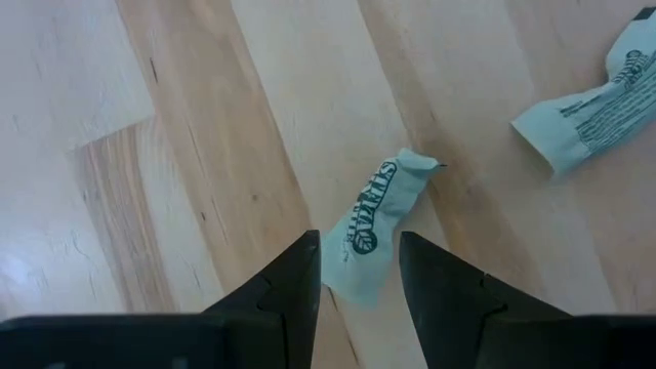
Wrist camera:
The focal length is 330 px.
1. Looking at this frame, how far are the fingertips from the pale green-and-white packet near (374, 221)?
0.009 m
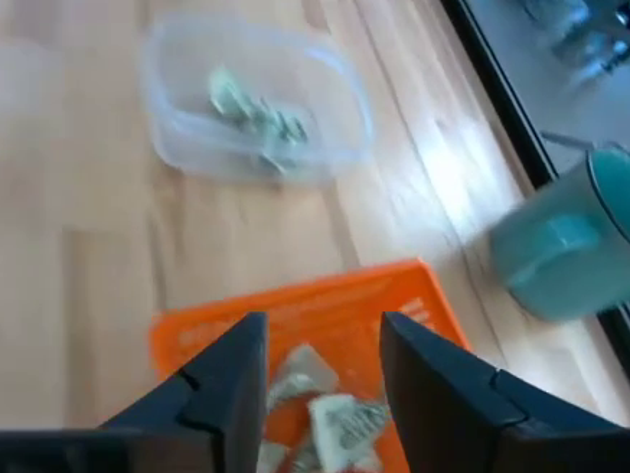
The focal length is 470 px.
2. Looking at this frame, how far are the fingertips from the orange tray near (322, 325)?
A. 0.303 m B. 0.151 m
B. 0.151 m
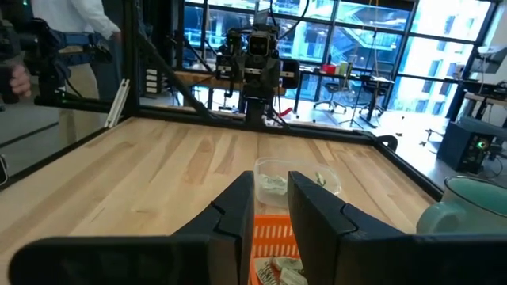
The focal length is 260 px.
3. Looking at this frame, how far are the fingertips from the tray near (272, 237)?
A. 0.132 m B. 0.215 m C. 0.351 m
B. 0.215 m
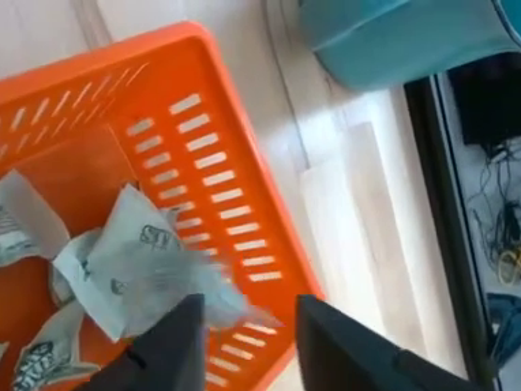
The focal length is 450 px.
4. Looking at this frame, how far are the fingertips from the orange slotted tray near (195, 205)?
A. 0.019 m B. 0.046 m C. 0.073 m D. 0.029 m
C. 0.073 m
